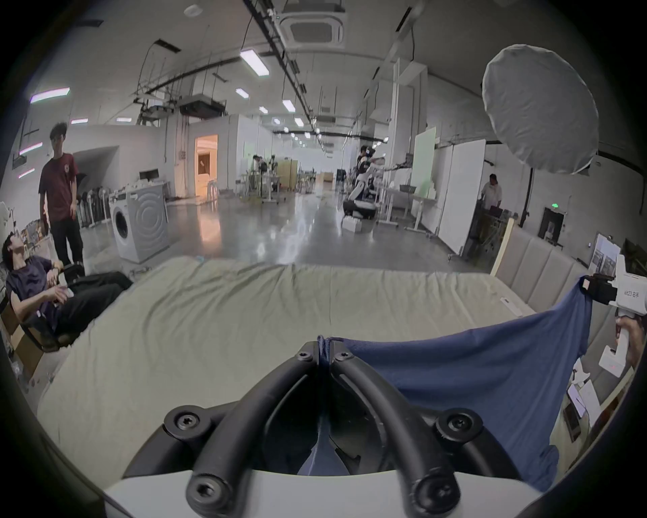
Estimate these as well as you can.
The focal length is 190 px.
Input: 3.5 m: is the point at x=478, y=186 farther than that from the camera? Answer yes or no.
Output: No
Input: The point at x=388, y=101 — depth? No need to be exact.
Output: 4.9 m
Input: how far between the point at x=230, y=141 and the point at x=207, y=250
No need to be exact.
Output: 5.4 m
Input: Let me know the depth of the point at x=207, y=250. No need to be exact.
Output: 2.1 m
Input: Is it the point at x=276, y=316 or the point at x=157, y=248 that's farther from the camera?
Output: The point at x=157, y=248
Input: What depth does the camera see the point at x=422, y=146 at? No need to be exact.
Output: 3.4 m
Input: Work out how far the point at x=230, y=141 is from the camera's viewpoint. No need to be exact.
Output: 5.3 m
